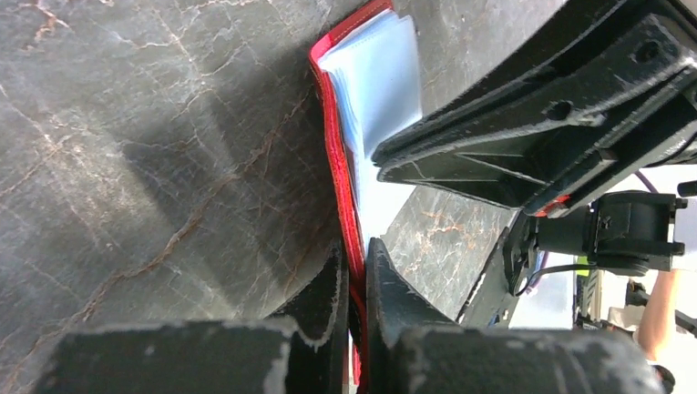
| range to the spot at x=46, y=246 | 10.0 centimeters |
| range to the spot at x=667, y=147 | 15.9 centimeters |
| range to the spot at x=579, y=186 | 18.1 centimeters |
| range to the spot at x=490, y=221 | 37.4 centimeters |
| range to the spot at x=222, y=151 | 13.7 centimeters |
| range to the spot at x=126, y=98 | 11.2 centimeters |
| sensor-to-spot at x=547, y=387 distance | 2.9 centimeters |
